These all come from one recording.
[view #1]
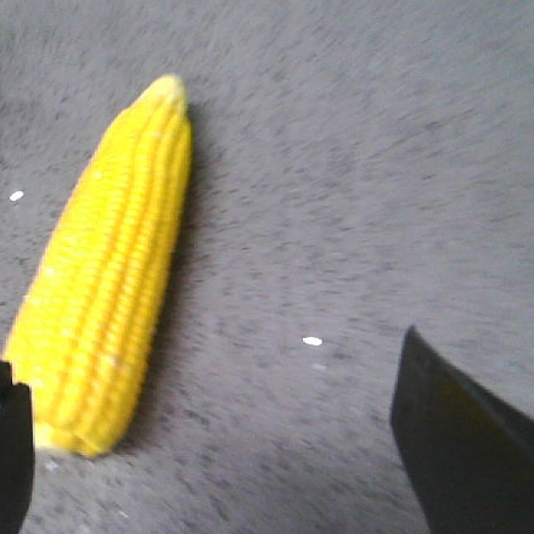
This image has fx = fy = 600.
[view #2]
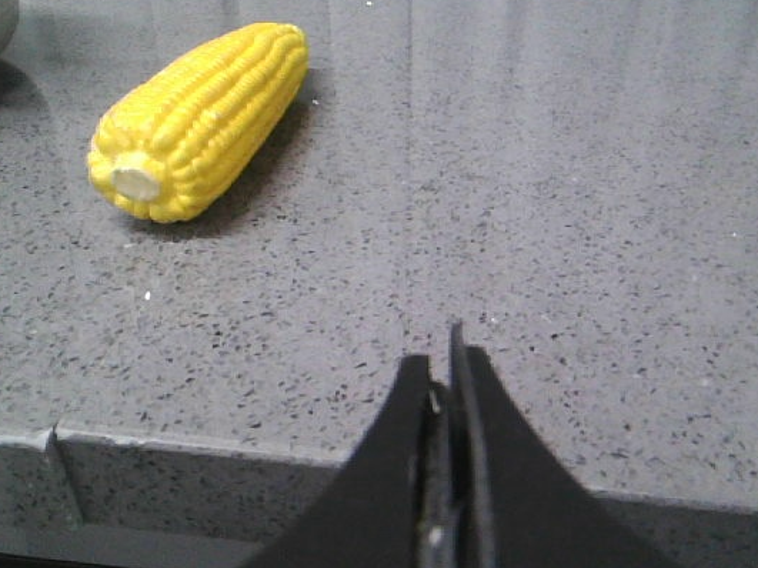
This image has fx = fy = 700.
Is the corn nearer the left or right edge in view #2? Left
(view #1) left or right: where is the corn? Left
